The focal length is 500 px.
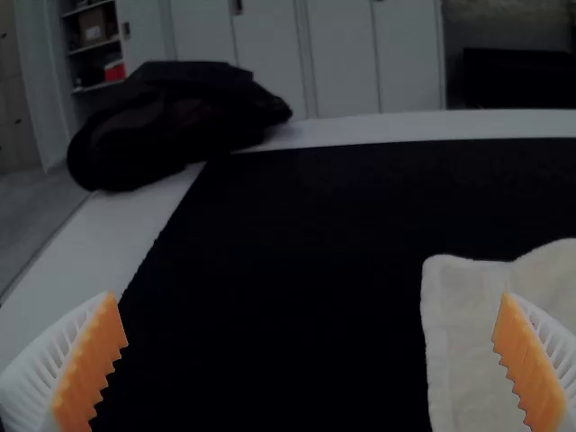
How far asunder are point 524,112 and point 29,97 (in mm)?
3504

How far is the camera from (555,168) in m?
0.702

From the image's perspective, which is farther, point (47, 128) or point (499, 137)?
point (47, 128)

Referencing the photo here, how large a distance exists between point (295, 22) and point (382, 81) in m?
0.739

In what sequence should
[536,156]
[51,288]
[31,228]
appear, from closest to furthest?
[51,288] < [536,156] < [31,228]

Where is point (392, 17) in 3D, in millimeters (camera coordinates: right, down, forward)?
(540, -1422, 3099)

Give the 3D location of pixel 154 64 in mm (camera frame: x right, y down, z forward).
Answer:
(-343, -345, 966)

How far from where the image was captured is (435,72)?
10.699 ft

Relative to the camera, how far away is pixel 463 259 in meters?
0.499

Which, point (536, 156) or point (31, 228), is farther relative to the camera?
point (31, 228)

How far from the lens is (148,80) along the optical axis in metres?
0.902

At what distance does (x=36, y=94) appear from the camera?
3.168 metres

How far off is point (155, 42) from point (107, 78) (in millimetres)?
607

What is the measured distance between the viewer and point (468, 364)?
1.192 feet

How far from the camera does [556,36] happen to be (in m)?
3.427

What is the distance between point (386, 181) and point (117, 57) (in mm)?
3571

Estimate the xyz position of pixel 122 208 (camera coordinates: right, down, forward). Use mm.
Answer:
(-297, -26, 720)

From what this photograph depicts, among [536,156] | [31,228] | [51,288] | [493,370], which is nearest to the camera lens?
[493,370]

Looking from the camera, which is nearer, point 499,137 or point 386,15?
point 499,137

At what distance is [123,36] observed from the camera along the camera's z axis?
2.904 metres

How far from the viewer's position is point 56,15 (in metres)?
3.143

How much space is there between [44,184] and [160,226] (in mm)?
3438

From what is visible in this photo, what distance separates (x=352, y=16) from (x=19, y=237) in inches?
104.13
